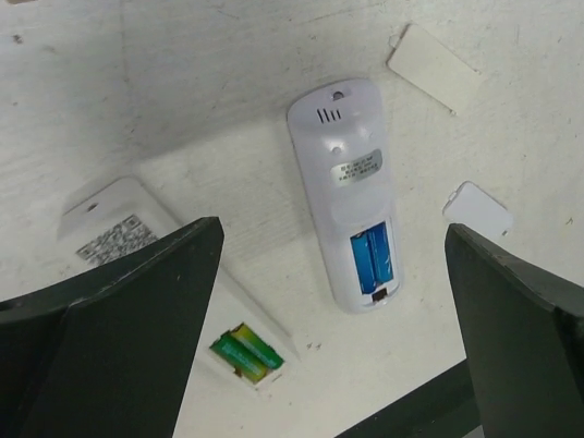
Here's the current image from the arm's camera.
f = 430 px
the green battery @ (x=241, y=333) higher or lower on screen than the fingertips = lower
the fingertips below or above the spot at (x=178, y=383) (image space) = above
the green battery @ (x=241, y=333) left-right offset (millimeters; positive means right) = -49
